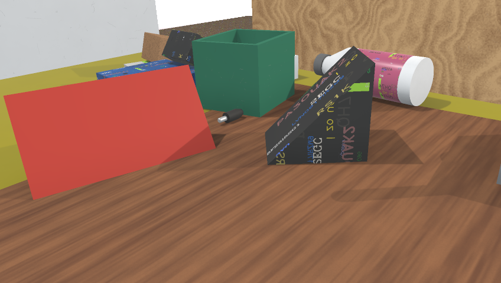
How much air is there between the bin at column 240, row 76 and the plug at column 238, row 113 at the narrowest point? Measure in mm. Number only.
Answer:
6
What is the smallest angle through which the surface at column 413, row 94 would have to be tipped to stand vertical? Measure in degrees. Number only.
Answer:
0
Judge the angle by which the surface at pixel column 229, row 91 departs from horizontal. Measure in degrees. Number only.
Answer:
90
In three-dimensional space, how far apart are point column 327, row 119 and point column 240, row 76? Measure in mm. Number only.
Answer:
151
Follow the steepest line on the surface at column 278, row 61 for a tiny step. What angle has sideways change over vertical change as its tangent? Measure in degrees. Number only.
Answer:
0
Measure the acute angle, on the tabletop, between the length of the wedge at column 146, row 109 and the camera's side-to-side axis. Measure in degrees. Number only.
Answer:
32
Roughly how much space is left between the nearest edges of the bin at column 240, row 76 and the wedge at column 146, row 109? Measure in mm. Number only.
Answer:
70
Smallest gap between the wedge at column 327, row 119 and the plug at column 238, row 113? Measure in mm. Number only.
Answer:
46
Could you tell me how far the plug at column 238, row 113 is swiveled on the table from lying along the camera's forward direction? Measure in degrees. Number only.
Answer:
44
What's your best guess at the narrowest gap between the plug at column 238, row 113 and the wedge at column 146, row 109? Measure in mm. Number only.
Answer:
31
